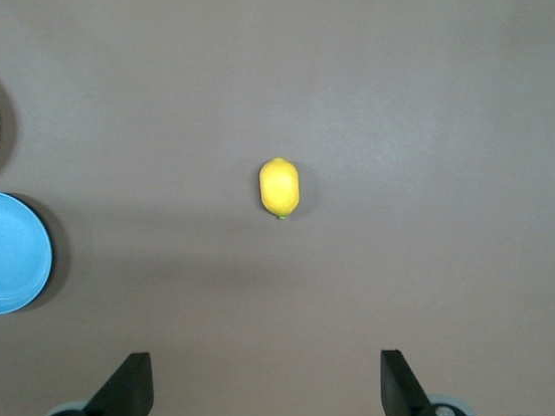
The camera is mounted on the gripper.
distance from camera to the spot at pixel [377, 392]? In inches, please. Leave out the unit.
25.3
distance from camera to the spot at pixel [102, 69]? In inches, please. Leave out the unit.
23.8
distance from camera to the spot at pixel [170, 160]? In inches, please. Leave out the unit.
24.3
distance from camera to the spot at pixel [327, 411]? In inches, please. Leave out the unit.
25.5
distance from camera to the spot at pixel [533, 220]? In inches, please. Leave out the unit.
23.8
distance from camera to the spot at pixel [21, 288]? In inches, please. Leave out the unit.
24.9
